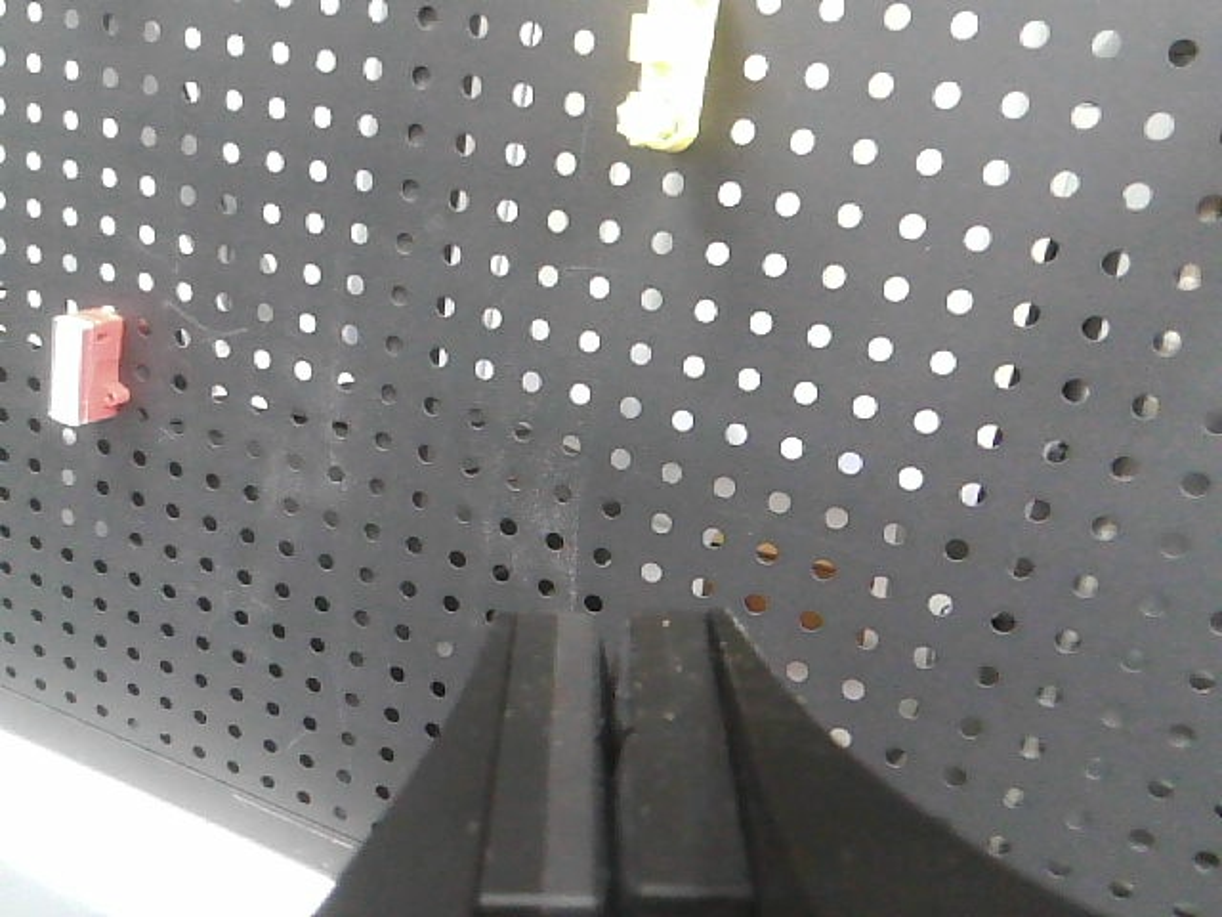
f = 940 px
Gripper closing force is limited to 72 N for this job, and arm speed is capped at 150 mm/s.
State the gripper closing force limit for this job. The gripper closing force limit is 72 N.
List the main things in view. A dark perforated panel, a small red and white part, a yellow part at the top and the dark gripper jaws are in view.
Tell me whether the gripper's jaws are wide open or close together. The gripper's jaws are close together, with only a narrow gap between them.
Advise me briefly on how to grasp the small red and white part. Grip its sides gently, avoiding the small tab.
